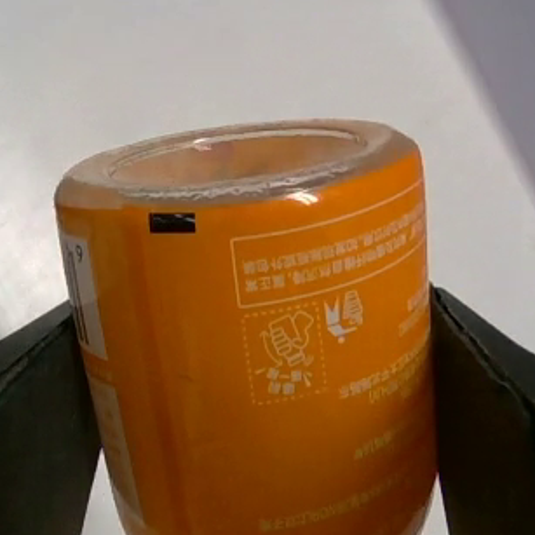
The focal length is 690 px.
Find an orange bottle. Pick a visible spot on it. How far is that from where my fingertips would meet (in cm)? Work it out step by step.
Where the fingertips would meet: at (271, 300), depth ≈ 14.9 cm
Orange bottle: at (257, 372), depth ≈ 9.7 cm
Ahead = object depth - fingertip depth = 9.7 - 14.9 = -5.2 cm
Right of the fingertips ≈ 0.0 cm
Down from the fingertips ≈ 0.4 cm
Distance = √(ahead² + right² + down²) = √((-5.2)² + 0.0² + 0.4²) = 5.2 cm
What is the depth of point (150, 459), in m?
0.105
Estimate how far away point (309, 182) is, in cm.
9.5
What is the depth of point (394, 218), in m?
0.103
